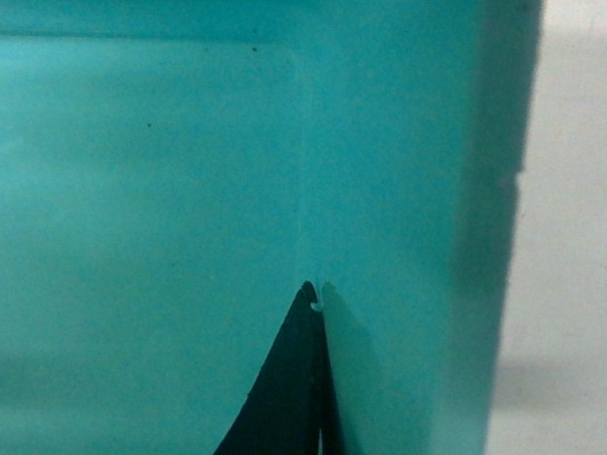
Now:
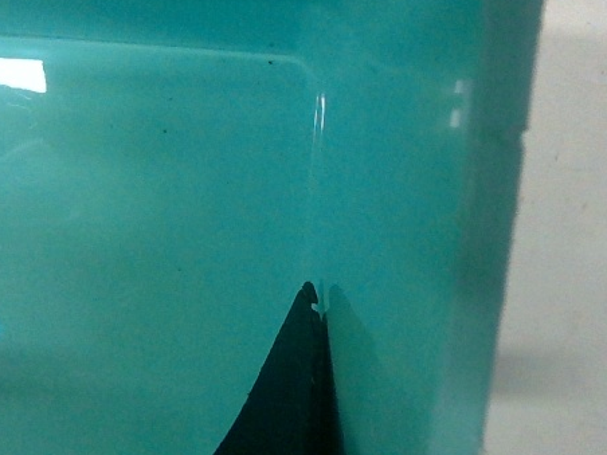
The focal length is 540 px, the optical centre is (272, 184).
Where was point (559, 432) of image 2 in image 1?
[562, 439]
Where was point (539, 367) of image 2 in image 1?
[540, 374]
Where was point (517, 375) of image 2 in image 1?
[519, 383]
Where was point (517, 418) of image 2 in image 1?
[520, 426]
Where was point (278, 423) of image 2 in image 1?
on the gripper
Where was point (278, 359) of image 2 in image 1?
on the gripper
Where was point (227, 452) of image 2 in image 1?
on the gripper
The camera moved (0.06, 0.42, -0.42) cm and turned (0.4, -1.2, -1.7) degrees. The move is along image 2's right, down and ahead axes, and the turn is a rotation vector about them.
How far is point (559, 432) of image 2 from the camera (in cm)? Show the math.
Match in image 1: (562, 439)
Lens distortion: small
Without the rotation = (562, 439) rotated by (-0.4, 1.2, 1.7) degrees = (570, 455)
Parallax in y = 455 − 432 = 23 px
Pixels from centre = 455 − 184 = 271 px
Depth = (focal length × move down − pixels from centre × move ahead) ÷ parallax = (540 × 0.42 − 271 × (-0.42)) ÷ 23 = (226.8 − (-113.82)) ÷ 23 = 340.62 ÷ 23 = 14.8 cm
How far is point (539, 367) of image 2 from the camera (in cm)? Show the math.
Match in image 1: (540, 374)
Lens distortion: small
Without the rotation = (540, 374) rotated by (-0.4, 1.2, 1.7) degrees = (549, 388)
Parallax in y = 388 − 367 = 21 px
Pixels from centre = 388 − 184 = 204 px
Depth = (focal length × move down − pixels from centre × move ahead) ÷ parallax = (540 × 0.42 − 204 × (-0.42)) ÷ 21 = (226.8 − (-85.68)) ÷ 21 = 312.48 ÷ 21 = 14.9 cm
